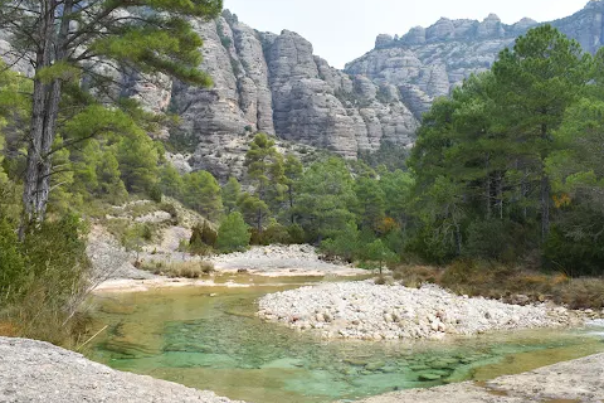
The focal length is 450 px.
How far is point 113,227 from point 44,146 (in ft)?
79.0

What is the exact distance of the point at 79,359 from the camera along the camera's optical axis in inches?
195

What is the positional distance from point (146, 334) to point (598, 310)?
11.6 metres

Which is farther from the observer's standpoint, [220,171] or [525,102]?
[220,171]

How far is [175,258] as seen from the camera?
28.6 metres

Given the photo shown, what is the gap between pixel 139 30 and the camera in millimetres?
8938

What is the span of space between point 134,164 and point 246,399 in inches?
1653

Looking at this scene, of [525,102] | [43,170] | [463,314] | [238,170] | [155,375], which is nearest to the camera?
[155,375]

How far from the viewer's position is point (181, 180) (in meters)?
51.2

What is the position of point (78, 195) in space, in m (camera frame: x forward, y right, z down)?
(29.41, -14.41, -0.36)

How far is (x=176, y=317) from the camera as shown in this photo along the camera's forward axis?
1194 centimetres

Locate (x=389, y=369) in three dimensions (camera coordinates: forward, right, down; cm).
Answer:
(709, 139, 266)

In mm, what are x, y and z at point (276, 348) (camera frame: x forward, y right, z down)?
(8657, -493, 2815)

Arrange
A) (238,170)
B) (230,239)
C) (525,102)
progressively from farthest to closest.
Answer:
(238,170) → (230,239) → (525,102)

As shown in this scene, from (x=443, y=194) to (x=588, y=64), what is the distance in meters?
7.66

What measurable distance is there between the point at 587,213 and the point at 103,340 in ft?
53.7

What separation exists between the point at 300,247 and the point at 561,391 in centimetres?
3404

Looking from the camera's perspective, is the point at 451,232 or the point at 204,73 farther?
the point at 451,232

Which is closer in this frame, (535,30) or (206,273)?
(535,30)

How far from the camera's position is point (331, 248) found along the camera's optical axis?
109 ft

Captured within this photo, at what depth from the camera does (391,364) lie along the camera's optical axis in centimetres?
740

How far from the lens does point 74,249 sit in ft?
28.9

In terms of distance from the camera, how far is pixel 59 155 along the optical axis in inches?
1044
